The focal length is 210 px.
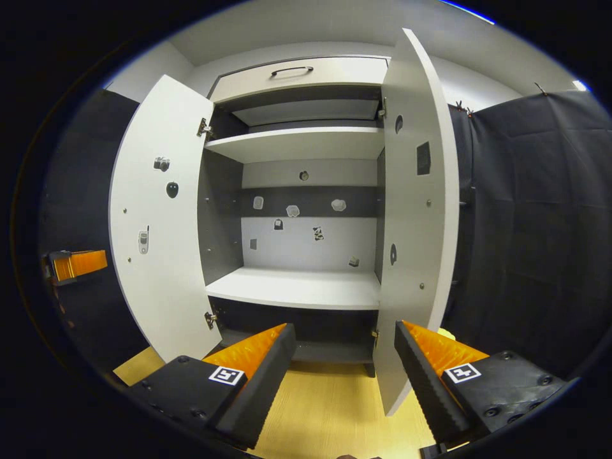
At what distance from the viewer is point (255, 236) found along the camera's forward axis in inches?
29.19

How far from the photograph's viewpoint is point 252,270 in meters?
0.70

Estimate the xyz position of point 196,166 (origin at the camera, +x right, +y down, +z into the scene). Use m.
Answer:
(-0.302, -0.188, 0.464)

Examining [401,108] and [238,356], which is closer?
[238,356]

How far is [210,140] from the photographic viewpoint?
0.51 metres

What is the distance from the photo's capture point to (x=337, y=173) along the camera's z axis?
657 mm

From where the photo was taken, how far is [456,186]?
5.16 inches

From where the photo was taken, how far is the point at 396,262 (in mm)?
286

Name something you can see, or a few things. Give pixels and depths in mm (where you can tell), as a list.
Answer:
- white shoe cabinet (298,287): 539 mm
- closed drawer (298,70)

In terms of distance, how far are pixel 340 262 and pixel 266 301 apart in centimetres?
32.1

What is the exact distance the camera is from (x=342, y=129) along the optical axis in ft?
1.38

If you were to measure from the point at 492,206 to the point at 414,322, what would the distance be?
0.95m

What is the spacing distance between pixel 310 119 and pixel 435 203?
0.67 metres

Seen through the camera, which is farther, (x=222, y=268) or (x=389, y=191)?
(x=222, y=268)

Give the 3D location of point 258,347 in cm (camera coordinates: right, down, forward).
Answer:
(-3.4, 8.2, 10.5)

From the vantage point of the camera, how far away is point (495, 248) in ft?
2.11

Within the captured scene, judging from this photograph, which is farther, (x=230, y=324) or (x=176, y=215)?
(x=230, y=324)

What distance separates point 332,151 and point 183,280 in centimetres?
57.4
